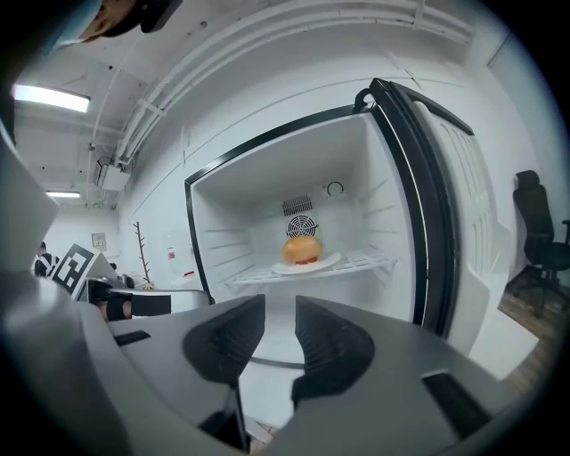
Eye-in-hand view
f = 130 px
> Let me check the distance from the surface at (256, 238) to the fan at (302, 225).
16.2 cm
> Find which of the surface at (216, 112) and the fan at (302, 225) lies farther from the camera.
the surface at (216, 112)
> Of the two, the surface at (281, 106) and the surface at (233, 260), which one is farther back?
the surface at (281, 106)
> Please tell me whether the surface at (256, 238) or the surface at (169, 142) is farther from the camera.
the surface at (169, 142)
